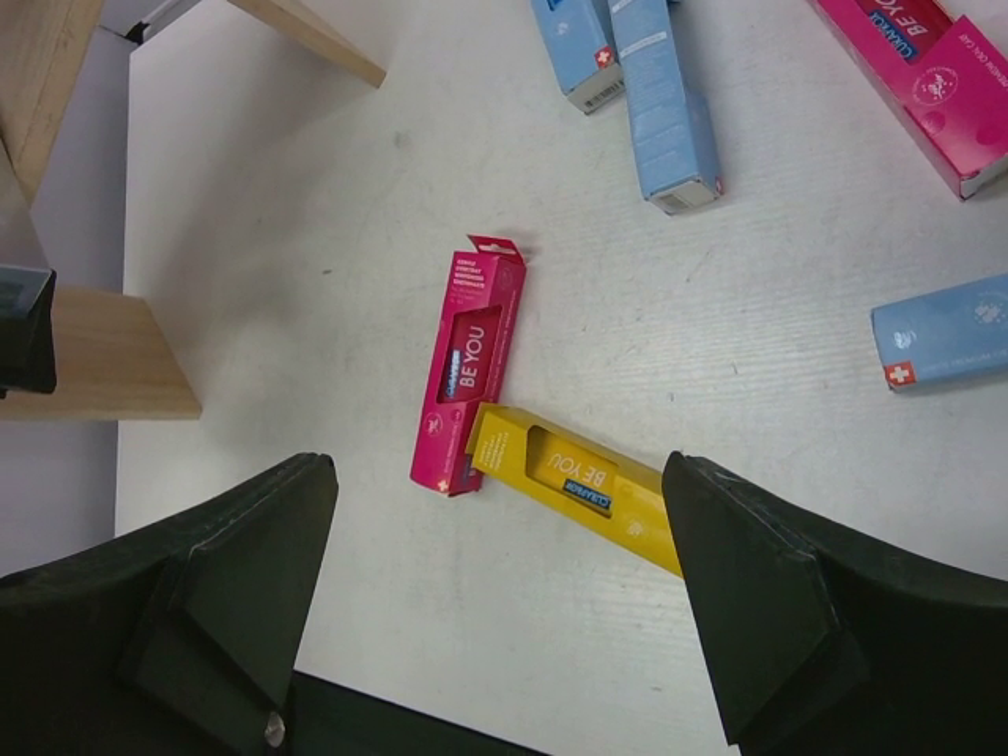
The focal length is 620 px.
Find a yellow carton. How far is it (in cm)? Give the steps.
Location: (607, 492)
Endpoints: (567, 515), (603, 447)
Apparent span = √((603 − 567)² + (515 − 447)²) = 77 px
True span ≈ 4.5 cm
Depth = focal length × true span ÷ apparent span = 620 × 4.5 ÷ 77 = 36.2 cm
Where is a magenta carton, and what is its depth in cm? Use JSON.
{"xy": [936, 70], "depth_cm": 26.3}
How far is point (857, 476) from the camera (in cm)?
30.0
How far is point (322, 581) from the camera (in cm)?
52.4
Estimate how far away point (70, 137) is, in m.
0.770
